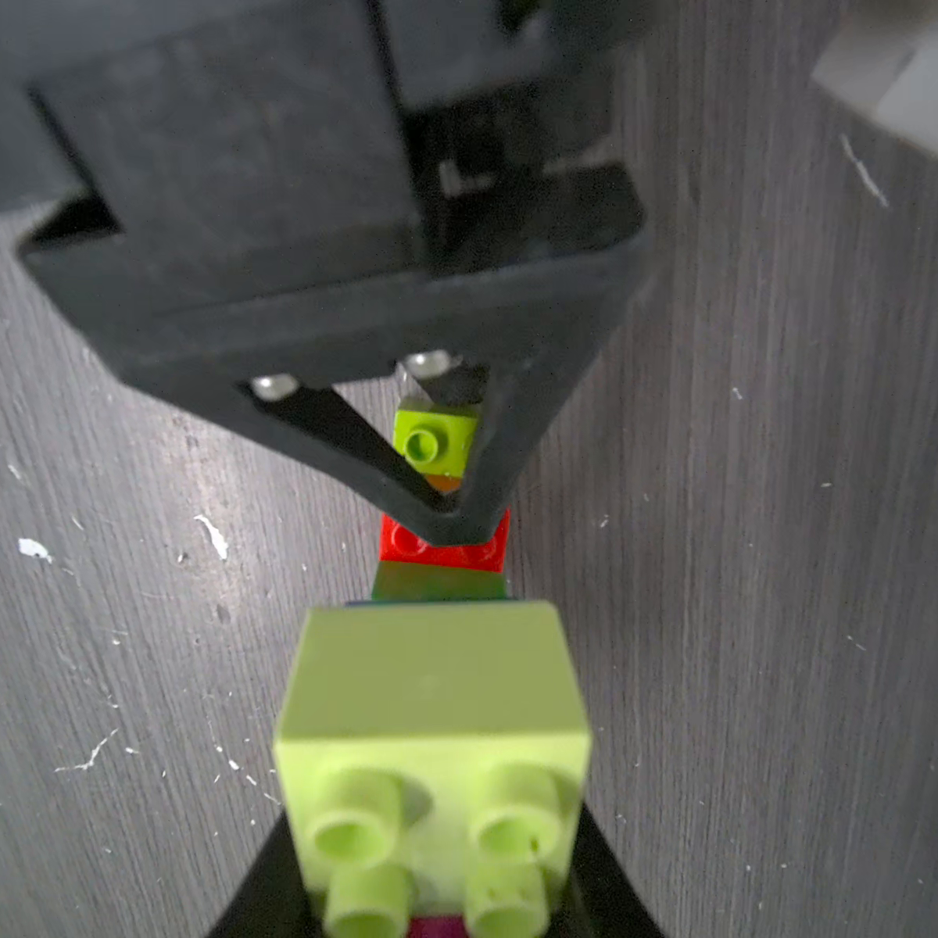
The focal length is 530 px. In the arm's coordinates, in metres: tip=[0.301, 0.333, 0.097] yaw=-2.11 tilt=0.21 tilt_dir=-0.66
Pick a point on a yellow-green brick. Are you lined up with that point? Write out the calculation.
Yellow-green brick: at (433, 705)
Spot straight below the gripper: (453, 773)
Offset right in the picture ~ -0.003 m
Offset up in the picture ~ 0.034 m
Picture right, in the arm's axes = (cos(yaw), sin(yaw)) = (cos(-2.11), sin(-2.11)) = (-0.513, -0.858)
Picture up, in the arm's axes = (-sin(yaw), cos(yaw)) = (0.858, -0.513)
Move = offset right * picture right + offset up * picture up = -0.003 * (-0.513, -0.858) + 0.034 * (0.858, -0.513) = (0.031, -0.015) m
Goal = tip + move = (0.301, 0.333) + (0.031, -0.015) = (0.332, 0.318) m
Length of the move = sqrt(0.031**2 + (-0.015)**2) = 0.034 m
Lined up (within 0.02 m)? 0.034 >= 0.02, so no
